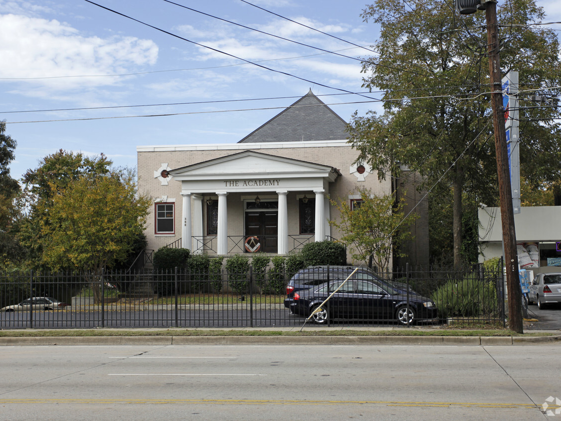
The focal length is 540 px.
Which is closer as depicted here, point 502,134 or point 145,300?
point 502,134

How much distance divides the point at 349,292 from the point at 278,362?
18.3ft

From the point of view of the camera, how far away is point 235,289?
2655cm

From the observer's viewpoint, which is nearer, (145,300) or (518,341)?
(518,341)

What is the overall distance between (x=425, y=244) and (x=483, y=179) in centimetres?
866

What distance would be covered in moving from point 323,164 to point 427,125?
728 centimetres

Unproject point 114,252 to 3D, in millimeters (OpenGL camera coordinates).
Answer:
(-7758, -1946, -25451)

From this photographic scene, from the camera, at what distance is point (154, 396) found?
808cm

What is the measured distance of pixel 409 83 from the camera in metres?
22.8

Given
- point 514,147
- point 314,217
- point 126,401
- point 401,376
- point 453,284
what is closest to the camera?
point 126,401

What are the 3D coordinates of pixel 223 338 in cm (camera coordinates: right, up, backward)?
(-152, -342, -1452)

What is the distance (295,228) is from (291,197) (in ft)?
5.77

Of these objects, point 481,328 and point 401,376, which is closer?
point 401,376

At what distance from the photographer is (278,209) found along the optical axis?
2850cm

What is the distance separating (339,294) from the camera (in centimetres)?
1647

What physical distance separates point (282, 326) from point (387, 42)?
14159 mm

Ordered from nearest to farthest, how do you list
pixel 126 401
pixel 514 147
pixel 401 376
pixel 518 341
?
pixel 126 401 < pixel 401 376 < pixel 518 341 < pixel 514 147

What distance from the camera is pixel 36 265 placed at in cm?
4110

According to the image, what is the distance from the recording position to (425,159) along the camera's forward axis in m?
22.9

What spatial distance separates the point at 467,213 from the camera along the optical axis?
27093mm

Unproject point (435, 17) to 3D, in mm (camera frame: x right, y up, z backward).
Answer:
(6520, 8151, -22957)

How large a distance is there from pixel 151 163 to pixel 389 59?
14.7m

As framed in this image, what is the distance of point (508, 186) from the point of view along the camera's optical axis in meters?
14.7
